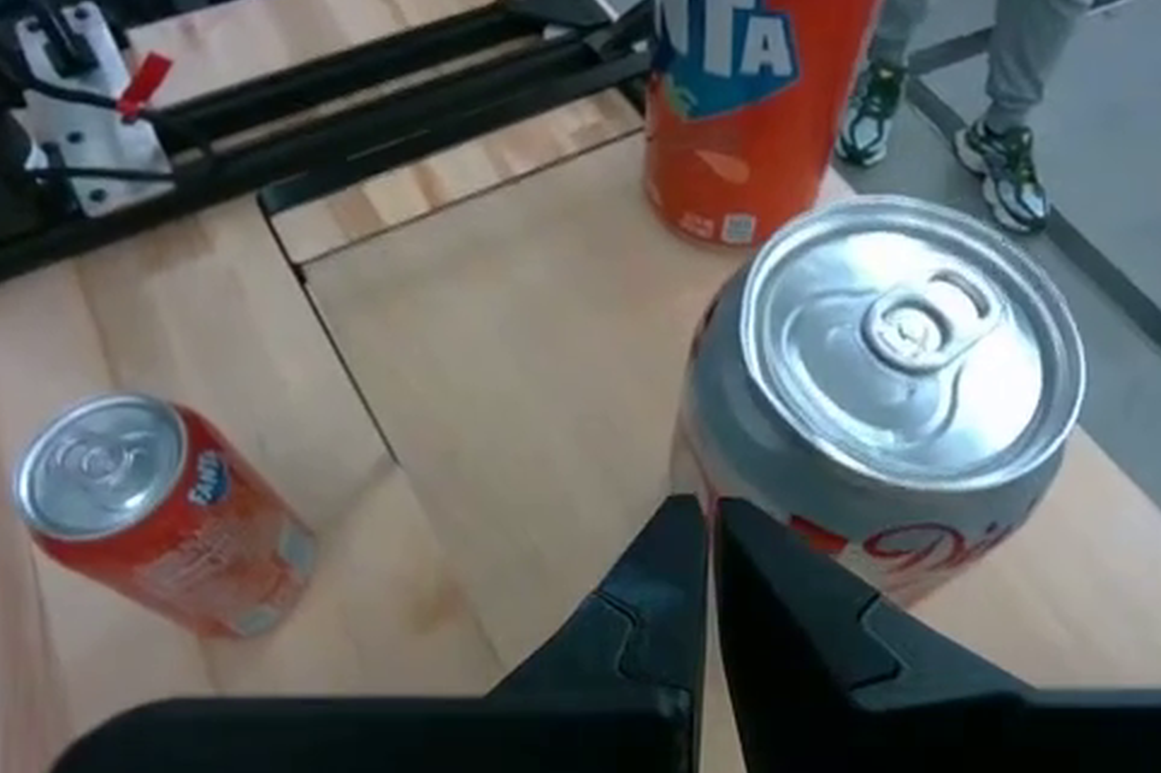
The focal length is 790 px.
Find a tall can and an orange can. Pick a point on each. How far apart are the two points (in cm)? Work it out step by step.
Tall can: pixel (150, 506), depth: about 25.3 cm
Orange can: pixel (759, 34), depth: about 20.5 cm
Difference in the image plane: about 23.2 cm
Depth difference = 25.3 - 20.5 = 4.8 cm
Straight-line distance = sqrt(difference in the image plane^2 + depth difference^2) = sqrt(23.2^2 + 4.8^2) = 23.7 cm
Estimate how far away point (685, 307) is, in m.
0.272
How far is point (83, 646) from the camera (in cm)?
34.4
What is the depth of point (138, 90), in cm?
43.6
